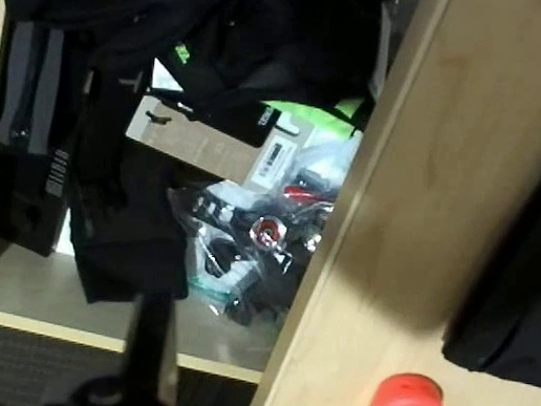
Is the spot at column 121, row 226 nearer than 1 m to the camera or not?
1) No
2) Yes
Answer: 2) Yes
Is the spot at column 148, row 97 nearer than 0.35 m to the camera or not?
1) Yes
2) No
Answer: 2) No
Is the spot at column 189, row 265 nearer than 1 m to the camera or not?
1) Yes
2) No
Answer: 1) Yes
